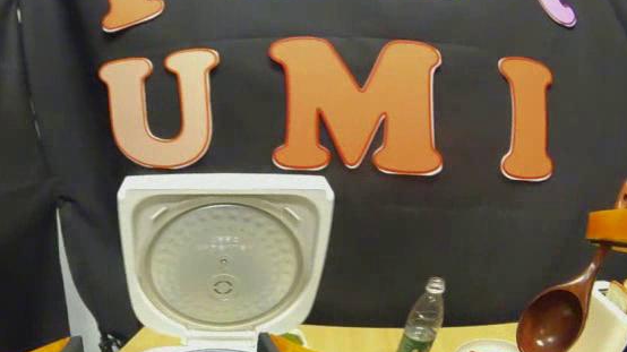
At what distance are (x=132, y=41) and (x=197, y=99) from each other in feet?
0.866

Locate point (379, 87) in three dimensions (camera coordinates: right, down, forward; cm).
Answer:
(15.1, -20.4, 74.1)

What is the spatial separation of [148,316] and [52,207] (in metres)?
0.708

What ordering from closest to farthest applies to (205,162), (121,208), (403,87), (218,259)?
(121,208) < (218,259) < (403,87) < (205,162)

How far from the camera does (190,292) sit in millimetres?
423

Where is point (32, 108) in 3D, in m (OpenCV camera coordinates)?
(-0.799, -0.252, 0.809)

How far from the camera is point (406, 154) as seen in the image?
2.471 ft

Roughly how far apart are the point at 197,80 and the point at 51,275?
30.98 inches

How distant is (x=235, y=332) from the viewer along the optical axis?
455 millimetres

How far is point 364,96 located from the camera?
74.7 cm

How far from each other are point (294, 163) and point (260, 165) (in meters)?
0.080

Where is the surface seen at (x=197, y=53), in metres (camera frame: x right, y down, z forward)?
(-0.252, -0.333, 0.784)

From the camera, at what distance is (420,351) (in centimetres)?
54.6

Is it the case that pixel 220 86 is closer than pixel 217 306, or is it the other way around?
pixel 217 306

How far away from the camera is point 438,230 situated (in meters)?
0.765

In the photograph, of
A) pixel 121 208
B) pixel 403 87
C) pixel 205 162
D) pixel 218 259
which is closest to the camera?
pixel 121 208

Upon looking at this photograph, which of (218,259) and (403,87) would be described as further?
(403,87)

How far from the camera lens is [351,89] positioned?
0.749 metres

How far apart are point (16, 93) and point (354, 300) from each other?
43.56 inches

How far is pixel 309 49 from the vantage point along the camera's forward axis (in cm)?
74.7

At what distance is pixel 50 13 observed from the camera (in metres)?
0.791

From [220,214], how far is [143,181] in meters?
0.097

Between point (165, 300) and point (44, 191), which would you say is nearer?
point (165, 300)
